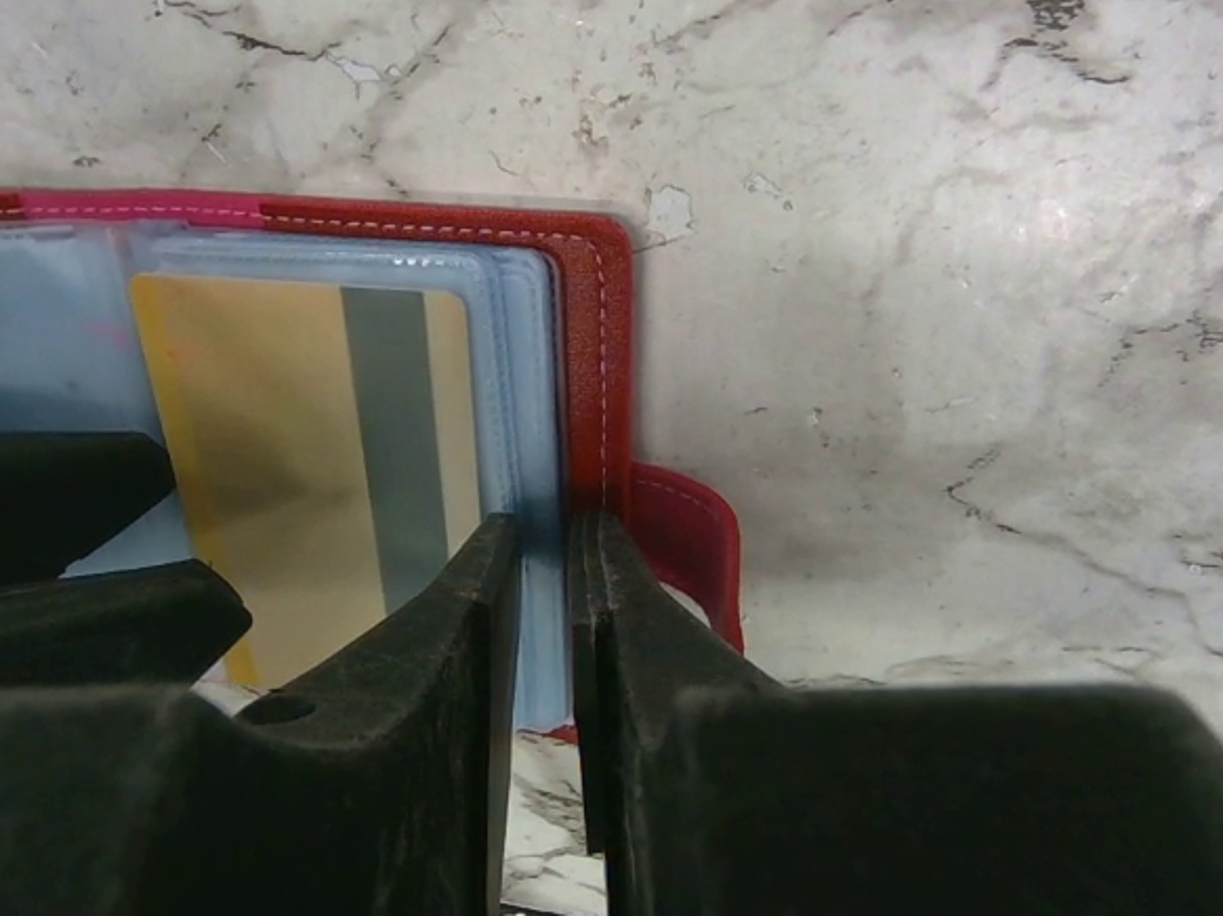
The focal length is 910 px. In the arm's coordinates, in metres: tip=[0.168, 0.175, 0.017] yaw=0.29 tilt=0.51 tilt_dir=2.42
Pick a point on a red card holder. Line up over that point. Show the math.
Red card holder: at (679, 517)
Spot straight below the gripper: (563, 505)
Error right in the picture ≈ 0.021 m
Error up in the picture ≈ 0.003 m
Picture right, in the arm's axes = (cos(yaw), sin(yaw)) = (cos(0.29), sin(0.29)) = (0.958, 0.286)
Picture up, in the arm's axes = (-sin(yaw), cos(yaw)) = (-0.286, 0.958)
Move = error right * picture right + error up * picture up = 0.021 * (0.958, 0.286) + 0.003 * (-0.286, 0.958) = (0.019, 0.009) m
New position = tip + move = (0.168, 0.175) + (0.019, 0.009) = (0.187, 0.184) m
Length of the move = sqrt(0.019^2 + 0.009^2) = 0.021 m
Already lined up (within 0.02 m)? 0.021 >= 0.02, so no
